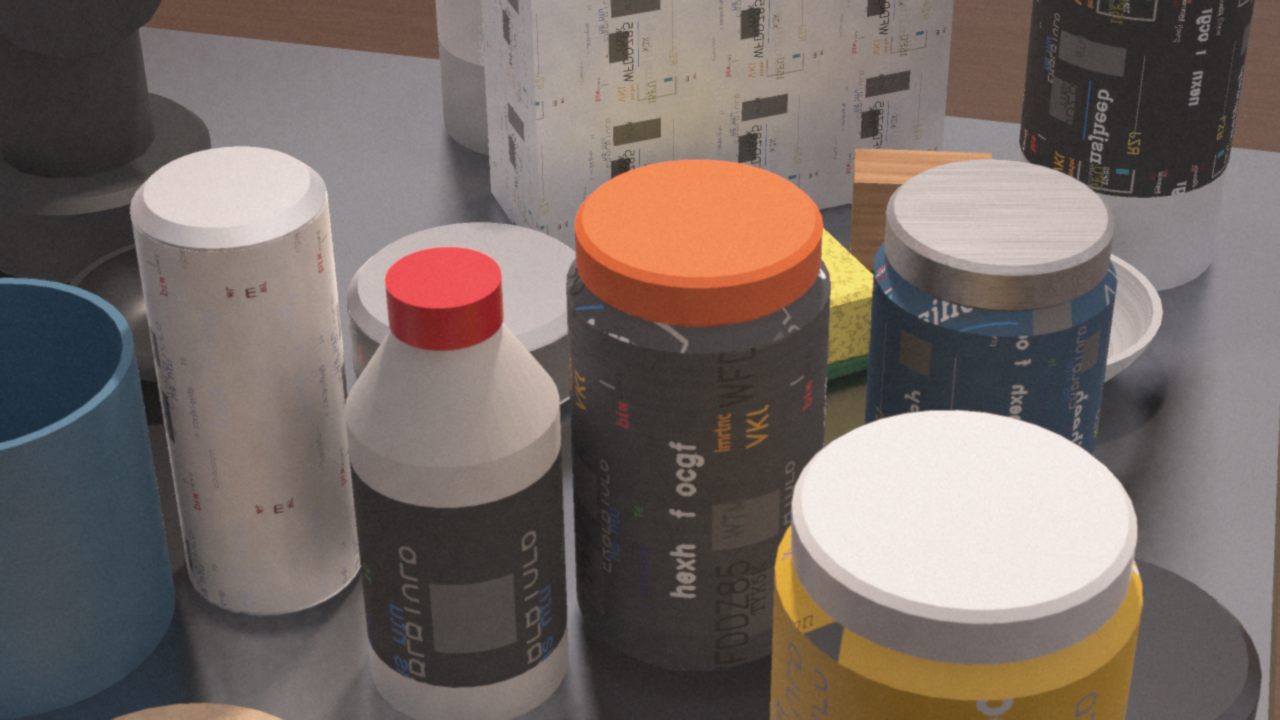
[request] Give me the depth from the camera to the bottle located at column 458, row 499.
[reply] ~22.2 inches
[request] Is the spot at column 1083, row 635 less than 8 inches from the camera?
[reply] No
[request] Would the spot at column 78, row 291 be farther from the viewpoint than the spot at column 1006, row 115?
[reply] No
